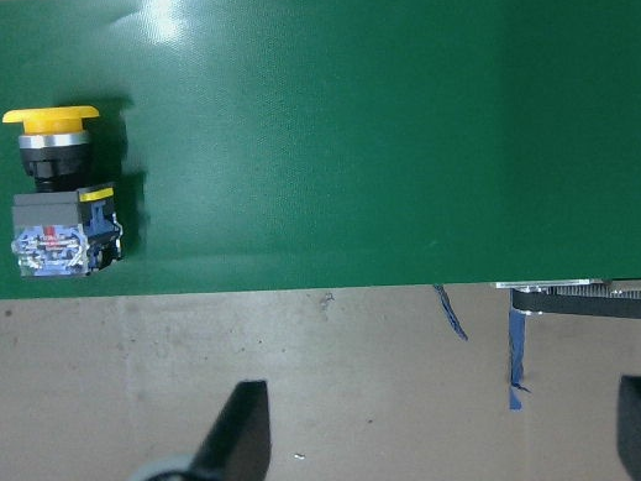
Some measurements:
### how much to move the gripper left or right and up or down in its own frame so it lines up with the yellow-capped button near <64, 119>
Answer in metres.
Left 0.17 metres, up 0.08 metres.

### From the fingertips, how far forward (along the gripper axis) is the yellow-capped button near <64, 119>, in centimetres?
12 centimetres.

